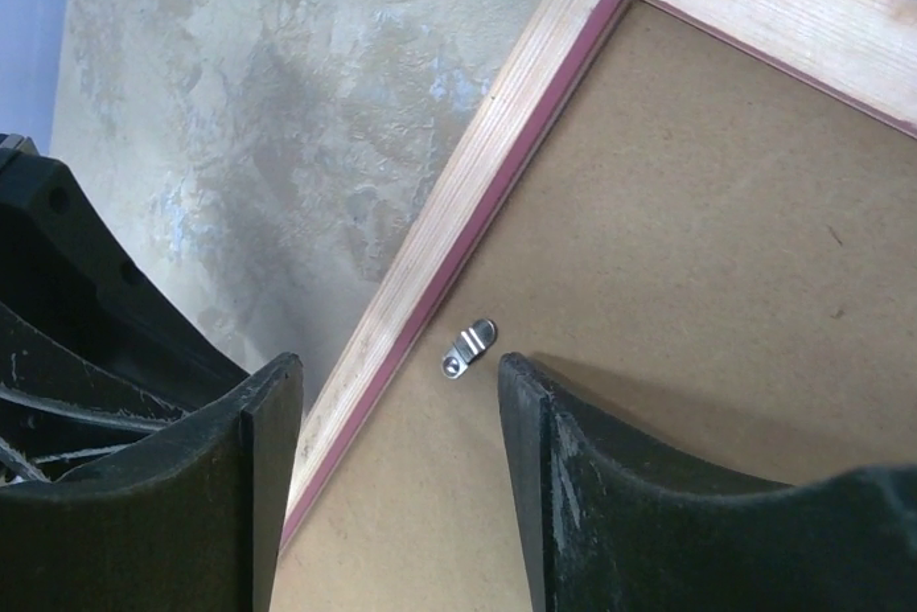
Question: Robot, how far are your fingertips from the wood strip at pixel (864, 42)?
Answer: around 11.2cm

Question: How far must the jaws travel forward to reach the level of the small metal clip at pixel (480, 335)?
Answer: around 1.0cm

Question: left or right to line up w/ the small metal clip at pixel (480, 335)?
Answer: right

